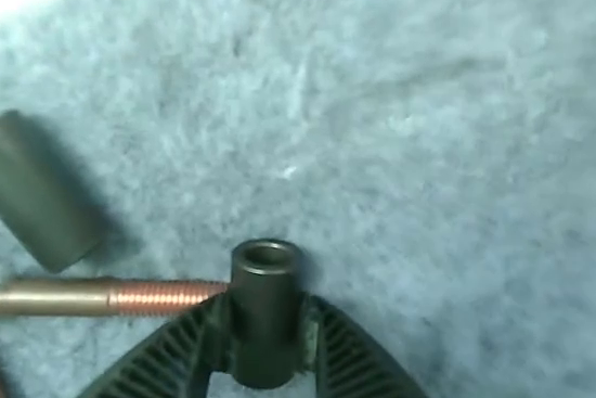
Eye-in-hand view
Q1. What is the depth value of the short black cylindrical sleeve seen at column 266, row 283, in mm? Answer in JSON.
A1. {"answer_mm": 107}

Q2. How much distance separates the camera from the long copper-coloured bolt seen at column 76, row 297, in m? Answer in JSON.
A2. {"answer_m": 0.115}

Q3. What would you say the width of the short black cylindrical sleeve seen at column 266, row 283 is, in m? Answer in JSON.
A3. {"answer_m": 0.017}

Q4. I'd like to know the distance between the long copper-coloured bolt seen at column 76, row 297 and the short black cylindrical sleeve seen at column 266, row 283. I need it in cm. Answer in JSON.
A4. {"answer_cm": 4.6}

